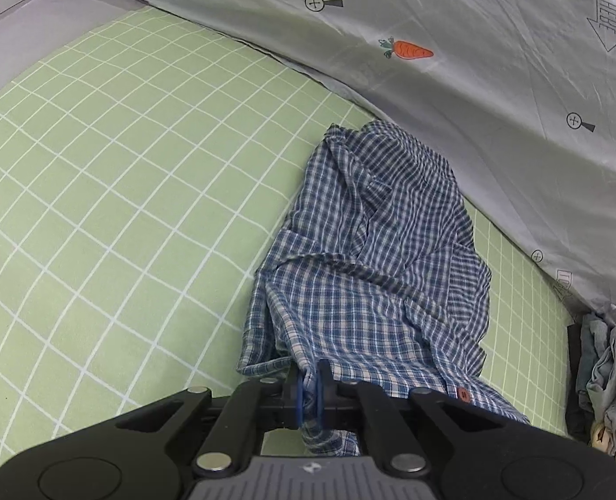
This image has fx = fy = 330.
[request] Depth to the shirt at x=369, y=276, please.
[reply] 280 millimeters.
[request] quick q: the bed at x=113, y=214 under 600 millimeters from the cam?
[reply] Yes.
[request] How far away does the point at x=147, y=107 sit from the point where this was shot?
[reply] 307 millimeters.
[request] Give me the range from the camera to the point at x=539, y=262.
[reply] 529 millimeters.
